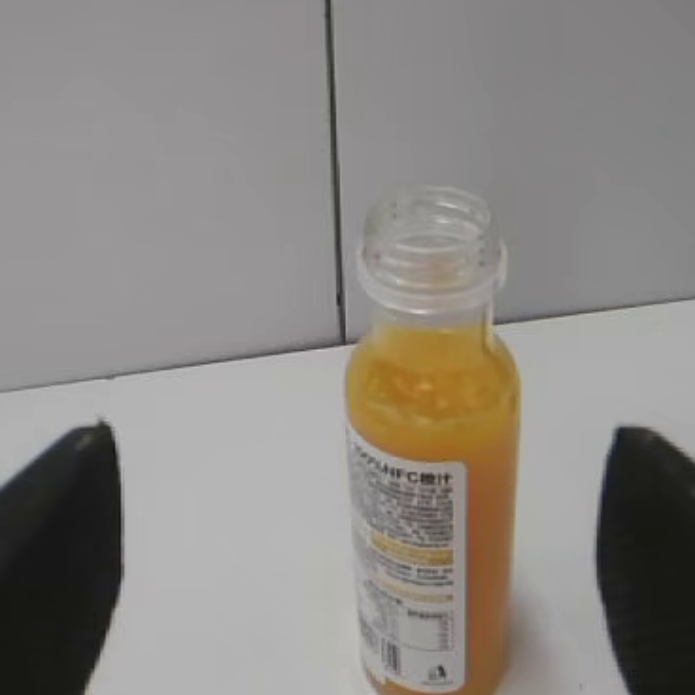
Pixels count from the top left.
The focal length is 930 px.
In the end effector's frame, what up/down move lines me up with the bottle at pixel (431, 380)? Down 0.052m.
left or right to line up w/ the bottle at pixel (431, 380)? Right.
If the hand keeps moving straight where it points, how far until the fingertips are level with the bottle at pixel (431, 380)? About 0.121m.
